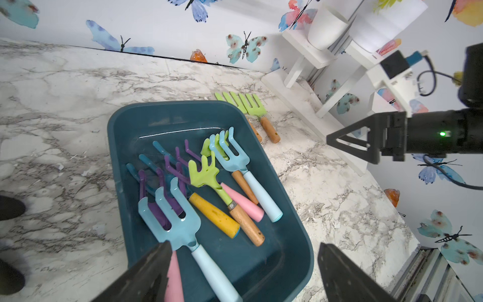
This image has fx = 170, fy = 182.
> To aim at the dark teal storage box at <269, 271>, where should the TCP go, across and up or down?
0.045 m to the right, 0.219 m down
> Lateral offset direction of the pink handle at <255, 212> relative to the TCP: left or right?
right
> How much does the wrist need to advance for the fingertips to be even with the dark teal storage box?
approx. 0.116 m
